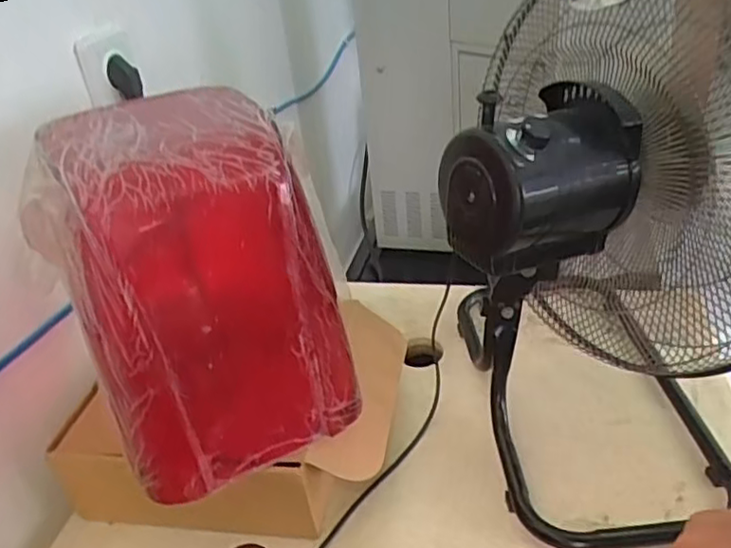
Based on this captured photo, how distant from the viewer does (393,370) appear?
749mm

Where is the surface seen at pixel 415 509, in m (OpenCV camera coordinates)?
(0.050, 0.234, 0.648)

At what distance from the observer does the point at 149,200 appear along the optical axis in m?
0.460

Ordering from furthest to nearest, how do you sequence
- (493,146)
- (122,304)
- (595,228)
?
1. (595,228)
2. (493,146)
3. (122,304)

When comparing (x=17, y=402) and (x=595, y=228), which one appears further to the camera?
(x=17, y=402)

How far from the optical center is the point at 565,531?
58.3 centimetres

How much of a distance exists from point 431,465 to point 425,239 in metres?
0.665

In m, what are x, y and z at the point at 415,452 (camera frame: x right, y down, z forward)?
(0.055, 0.195, 0.712)

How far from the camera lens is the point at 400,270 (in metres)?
1.373

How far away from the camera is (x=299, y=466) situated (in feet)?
1.911

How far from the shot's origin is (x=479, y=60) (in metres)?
1.061

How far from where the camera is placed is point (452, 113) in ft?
3.423

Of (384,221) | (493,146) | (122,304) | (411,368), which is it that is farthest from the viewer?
(384,221)

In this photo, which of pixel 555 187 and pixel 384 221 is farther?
pixel 384 221

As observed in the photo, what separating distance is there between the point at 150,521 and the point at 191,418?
207 millimetres

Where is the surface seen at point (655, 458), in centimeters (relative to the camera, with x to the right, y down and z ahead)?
(30.6, 19.5, 67.3)

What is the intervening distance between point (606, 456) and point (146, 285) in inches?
19.61

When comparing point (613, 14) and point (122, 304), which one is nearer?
point (122, 304)

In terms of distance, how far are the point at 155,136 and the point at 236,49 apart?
0.728 metres

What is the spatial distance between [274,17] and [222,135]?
70.5 cm

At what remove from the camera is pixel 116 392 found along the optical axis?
509mm

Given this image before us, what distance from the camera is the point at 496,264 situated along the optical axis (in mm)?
560

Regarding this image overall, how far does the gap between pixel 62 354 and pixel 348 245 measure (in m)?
0.884
